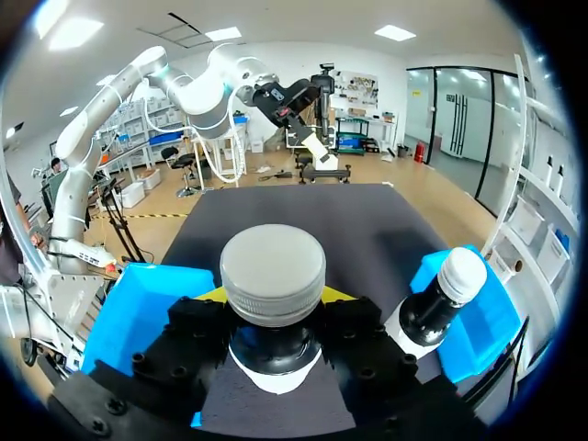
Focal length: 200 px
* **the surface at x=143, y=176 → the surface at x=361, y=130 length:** 14 ft
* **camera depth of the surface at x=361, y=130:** 12 ft
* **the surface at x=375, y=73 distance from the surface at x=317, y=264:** 16 ft
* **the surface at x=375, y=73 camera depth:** 10 ft
